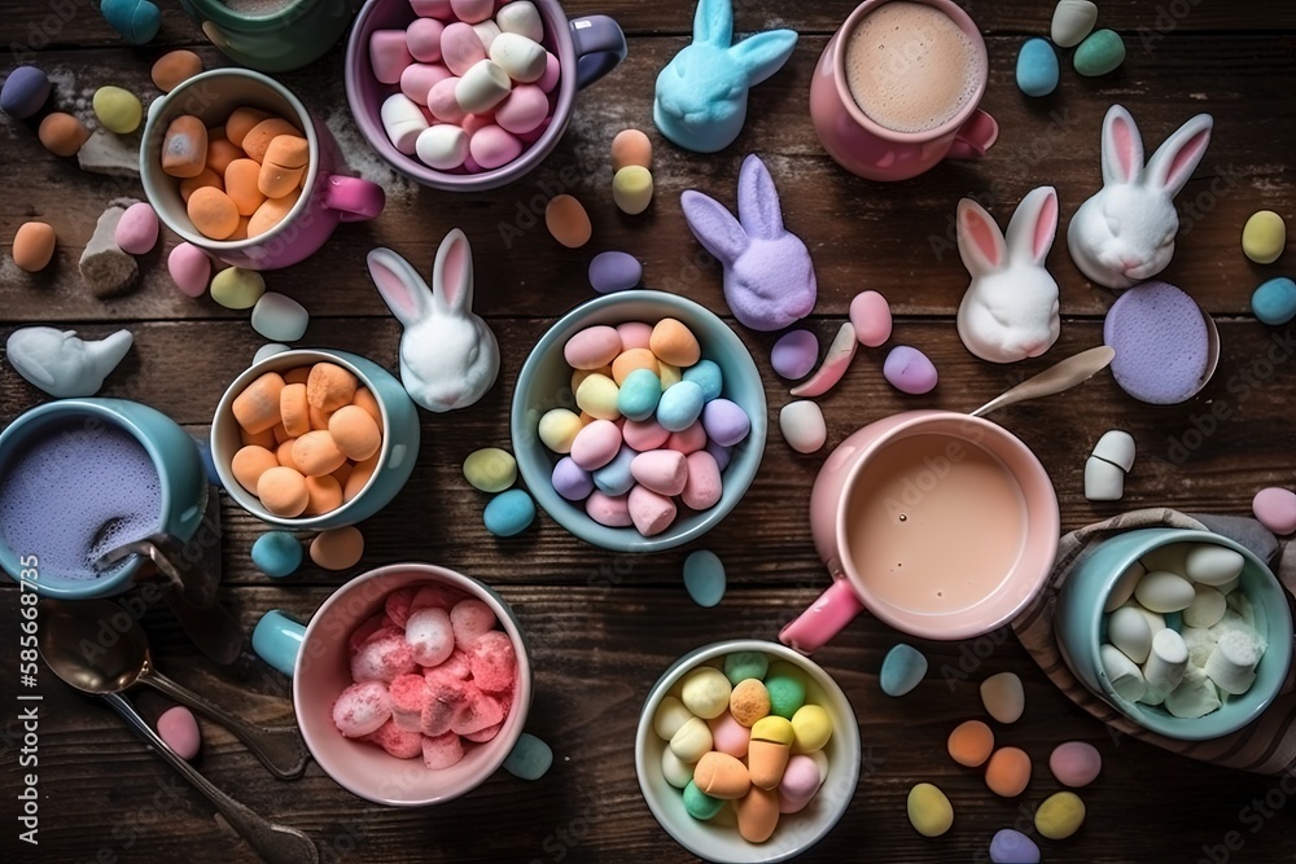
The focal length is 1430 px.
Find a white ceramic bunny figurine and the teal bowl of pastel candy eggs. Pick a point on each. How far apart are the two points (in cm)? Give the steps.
White ceramic bunny figurine: at (438, 327), depth ≈ 62.3 cm
Teal bowl of pastel candy eggs: at (639, 420), depth ≈ 59.7 cm
Gap across the image ≈ 9.7 cm
Depth gap = 62.3 - 59.7 = 2.6 cm
Distance = √(gap across the image² + depth gap²) = √(9.7² + 2.6²) = 10.0 cm
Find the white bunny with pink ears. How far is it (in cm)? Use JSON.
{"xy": [1134, 202], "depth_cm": 63.8}
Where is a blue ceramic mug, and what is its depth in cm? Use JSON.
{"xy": [388, 455], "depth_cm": 60.1}
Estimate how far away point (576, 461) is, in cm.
59.9
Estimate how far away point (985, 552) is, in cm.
60.7
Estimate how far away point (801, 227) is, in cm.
65.6
